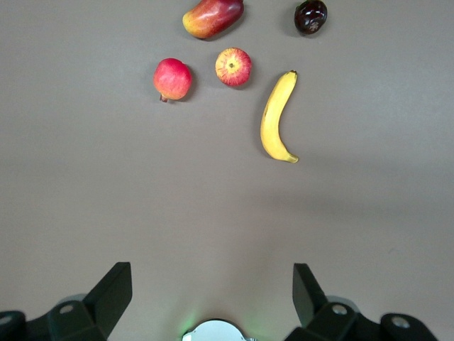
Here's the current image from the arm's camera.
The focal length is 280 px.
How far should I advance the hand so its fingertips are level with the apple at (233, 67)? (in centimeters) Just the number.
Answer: 38.5
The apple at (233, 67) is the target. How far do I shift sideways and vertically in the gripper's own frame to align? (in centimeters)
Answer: right: 1.8; up: 23.2
